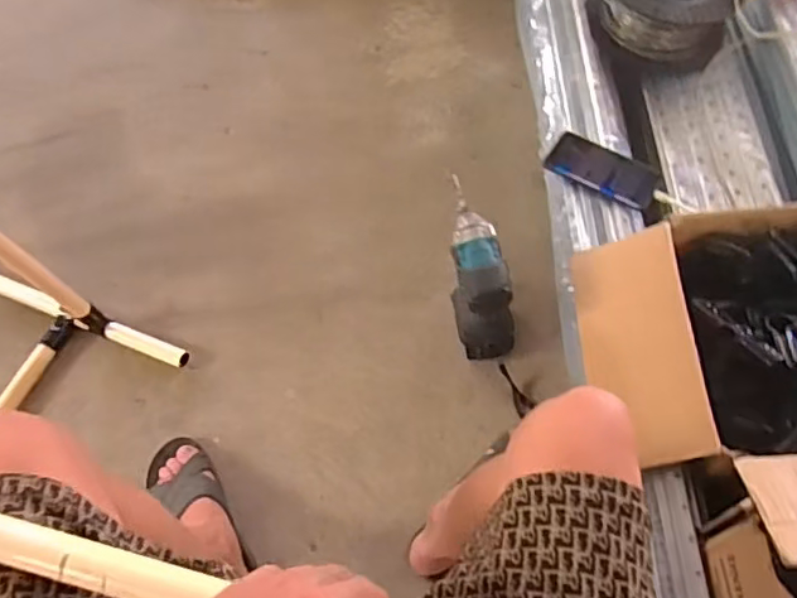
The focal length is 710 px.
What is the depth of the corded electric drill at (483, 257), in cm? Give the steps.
Opposite edges: (457, 178), (471, 361)
Actual size across the view ~ 25.6 cm
Size in the image = sqrt((471 - 457)**2 + (361 - 178)**2) = 184 px
Depth = focal length * actual size / size in the image = 710 * 25.6 / 184 = 98.8 cm
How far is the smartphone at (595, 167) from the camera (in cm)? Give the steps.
Opposite edges: (547, 152), (656, 200)
Actual size across the view ~ 17.2 cm
Size in the image = sqrt((656 - 547)**2 + (200 - 152)**2) = 119 px
Depth = focal length * actual size / size in the image = 710 * 17.2 / 119 = 102.6 cm
